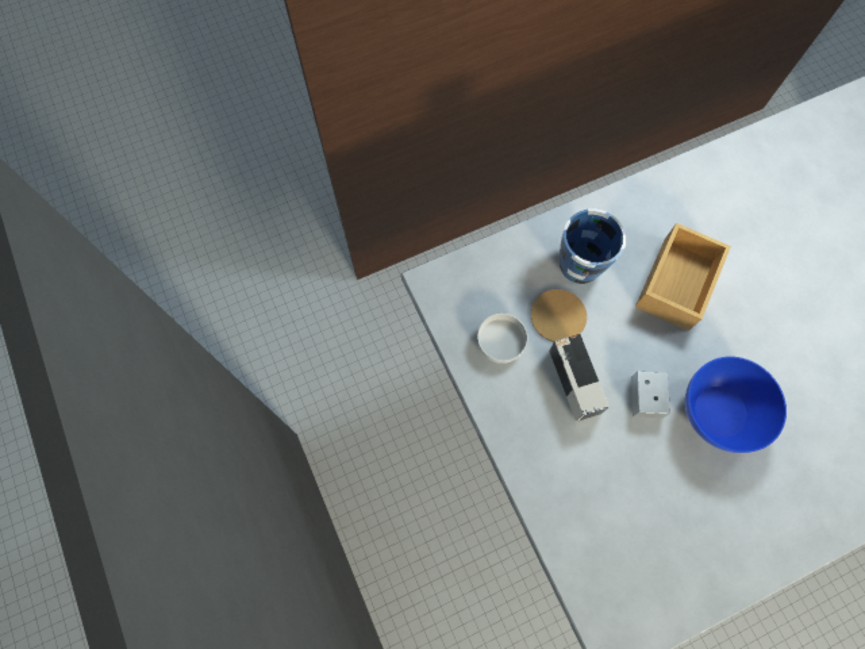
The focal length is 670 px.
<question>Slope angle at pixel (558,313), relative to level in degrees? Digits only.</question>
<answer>0</answer>
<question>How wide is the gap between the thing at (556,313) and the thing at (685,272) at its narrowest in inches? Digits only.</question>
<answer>3.0</answer>
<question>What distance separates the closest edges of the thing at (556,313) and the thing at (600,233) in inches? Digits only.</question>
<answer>0.7</answer>
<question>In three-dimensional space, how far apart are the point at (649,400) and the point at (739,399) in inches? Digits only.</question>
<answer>5.8</answer>
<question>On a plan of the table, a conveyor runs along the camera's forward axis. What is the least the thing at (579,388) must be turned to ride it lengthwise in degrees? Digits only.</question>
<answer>18</answer>
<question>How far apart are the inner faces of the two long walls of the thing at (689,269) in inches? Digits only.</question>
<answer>3.0</answer>
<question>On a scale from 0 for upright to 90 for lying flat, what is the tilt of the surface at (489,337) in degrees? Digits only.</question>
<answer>90</answer>
